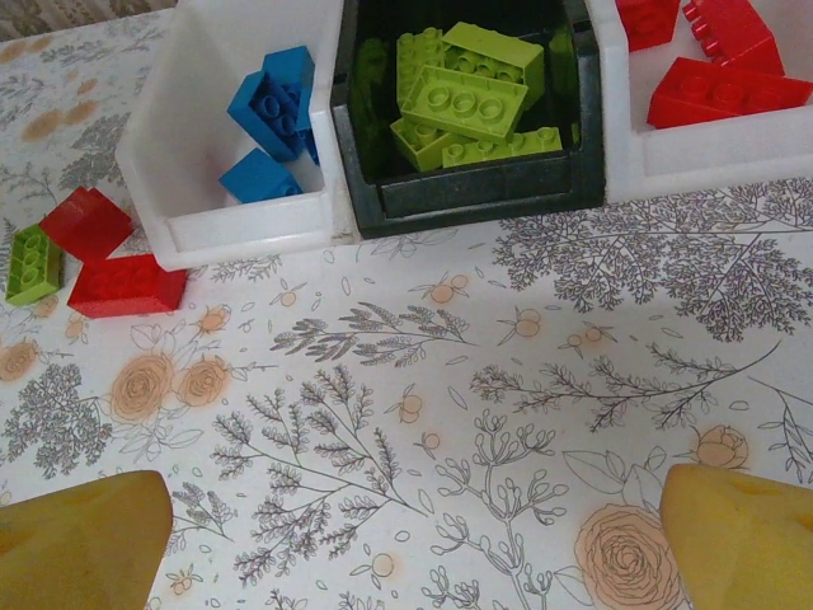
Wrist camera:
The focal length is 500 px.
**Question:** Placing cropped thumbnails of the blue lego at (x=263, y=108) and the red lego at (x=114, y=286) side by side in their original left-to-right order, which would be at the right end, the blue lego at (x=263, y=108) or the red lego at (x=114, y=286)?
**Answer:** The blue lego

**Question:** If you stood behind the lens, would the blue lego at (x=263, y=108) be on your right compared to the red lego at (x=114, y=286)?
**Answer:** Yes

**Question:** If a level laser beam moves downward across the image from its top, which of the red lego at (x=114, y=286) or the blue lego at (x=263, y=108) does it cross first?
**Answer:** The blue lego

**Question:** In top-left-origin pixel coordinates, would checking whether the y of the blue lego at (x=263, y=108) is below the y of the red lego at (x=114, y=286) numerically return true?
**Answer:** Yes

